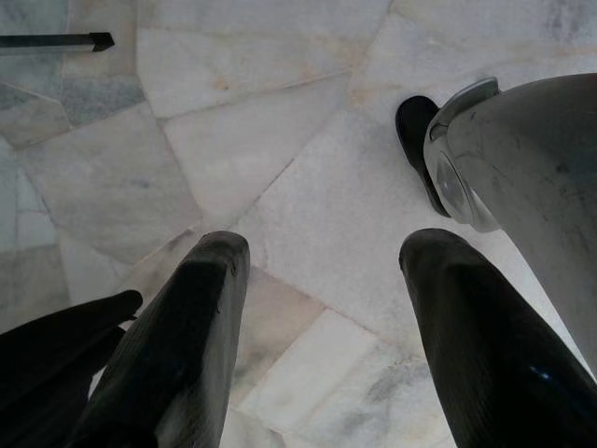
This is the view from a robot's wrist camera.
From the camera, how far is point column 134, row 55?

The camera sees point column 134, row 55 at a depth of 64.6 cm.

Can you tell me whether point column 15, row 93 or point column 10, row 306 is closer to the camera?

Depth-wise, of point column 15, row 93 and point column 10, row 306, the nearer is point column 15, row 93.

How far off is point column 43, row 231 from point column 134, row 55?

The Euclidean distance from point column 134, row 55 to point column 43, row 231 measures 40.9 cm.

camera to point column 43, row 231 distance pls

Looking through the camera, point column 43, row 231 is about 77.4 cm away.

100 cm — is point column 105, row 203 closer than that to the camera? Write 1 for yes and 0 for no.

1

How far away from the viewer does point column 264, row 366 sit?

Looking through the camera, point column 264, row 366 is about 73.2 cm away.

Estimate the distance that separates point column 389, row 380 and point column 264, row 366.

The straight-line distance between point column 389, row 380 and point column 264, row 366 is 23.5 cm.

